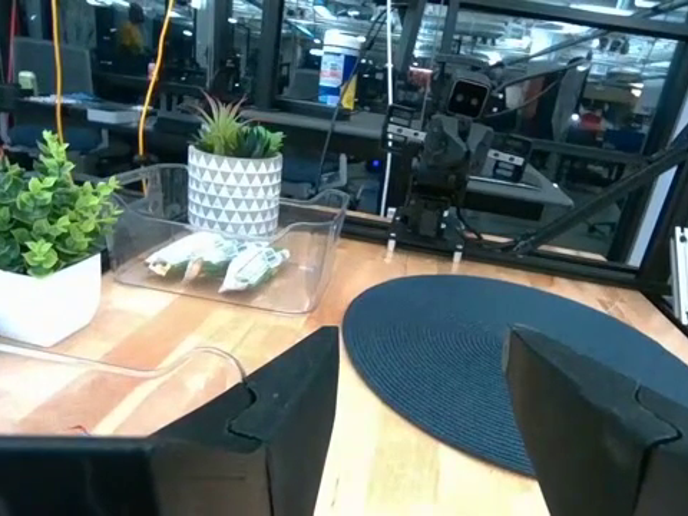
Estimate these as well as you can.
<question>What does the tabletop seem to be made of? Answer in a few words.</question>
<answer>Light wood</answer>
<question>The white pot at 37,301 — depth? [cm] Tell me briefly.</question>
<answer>Close to 37.6 cm.</answer>
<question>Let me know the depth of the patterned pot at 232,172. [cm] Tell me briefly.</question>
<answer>64.4 cm, roughly.</answer>
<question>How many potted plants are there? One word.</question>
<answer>Two</answer>
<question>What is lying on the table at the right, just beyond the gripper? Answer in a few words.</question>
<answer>A dark round placemat</answer>
